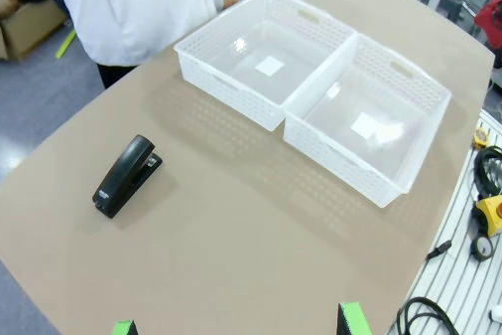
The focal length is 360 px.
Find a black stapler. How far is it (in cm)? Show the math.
Position in the image: (137, 161)
Endpoints: (97, 207), (153, 145)
Apparent size = √((153 − 97)² + (207 − 145)²) = 84 px
True size ≈ 11.6 cm
Depth = focal length × true size ÷ apparent size = 360 × 11.6 ÷ 84 = 49.7 cm
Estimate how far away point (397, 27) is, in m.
0.714
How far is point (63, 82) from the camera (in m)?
1.867
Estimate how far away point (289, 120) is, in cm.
50.6
